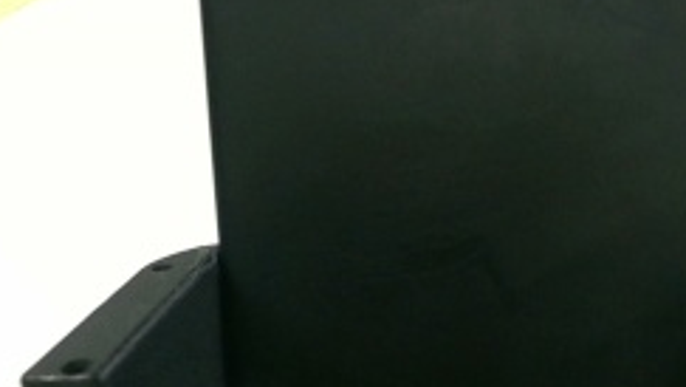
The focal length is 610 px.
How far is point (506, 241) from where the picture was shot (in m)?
0.080

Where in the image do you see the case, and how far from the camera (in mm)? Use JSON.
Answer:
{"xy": [472, 182], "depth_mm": 80}

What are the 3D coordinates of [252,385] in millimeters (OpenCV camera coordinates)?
(-12, 27, 85)

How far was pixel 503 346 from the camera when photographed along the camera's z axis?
79 millimetres

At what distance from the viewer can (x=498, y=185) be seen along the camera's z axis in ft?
0.261

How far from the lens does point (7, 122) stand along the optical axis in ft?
0.977

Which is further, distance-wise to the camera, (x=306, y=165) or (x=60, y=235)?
(x=60, y=235)

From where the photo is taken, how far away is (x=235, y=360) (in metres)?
0.086

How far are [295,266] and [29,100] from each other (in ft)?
0.873

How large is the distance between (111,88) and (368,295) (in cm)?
25.3

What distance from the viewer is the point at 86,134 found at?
0.925ft

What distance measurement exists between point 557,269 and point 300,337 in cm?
3.6

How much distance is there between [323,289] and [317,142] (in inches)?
0.78

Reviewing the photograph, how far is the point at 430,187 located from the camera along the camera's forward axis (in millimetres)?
81

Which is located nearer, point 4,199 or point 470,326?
point 470,326

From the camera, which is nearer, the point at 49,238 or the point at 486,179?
the point at 486,179

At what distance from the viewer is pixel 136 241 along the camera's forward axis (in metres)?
0.233

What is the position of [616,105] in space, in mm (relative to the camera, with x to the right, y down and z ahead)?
(36, -12, 78)
